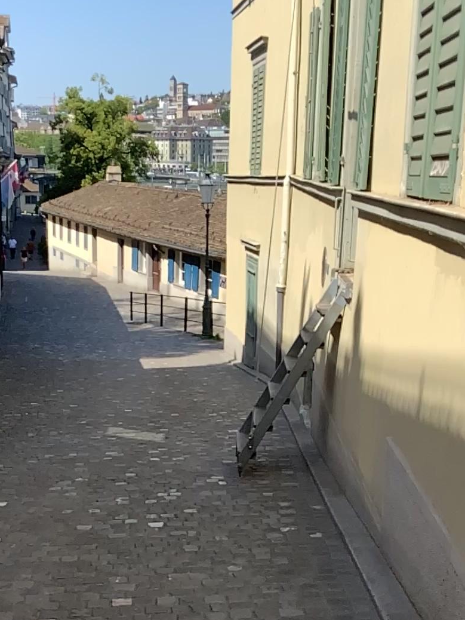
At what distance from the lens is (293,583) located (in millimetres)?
4362

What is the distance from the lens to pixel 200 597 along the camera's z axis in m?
4.16

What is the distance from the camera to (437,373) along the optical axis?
12.1ft

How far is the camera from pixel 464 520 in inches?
126

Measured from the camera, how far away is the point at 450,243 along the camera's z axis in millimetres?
3545

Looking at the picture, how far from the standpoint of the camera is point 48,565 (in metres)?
4.61
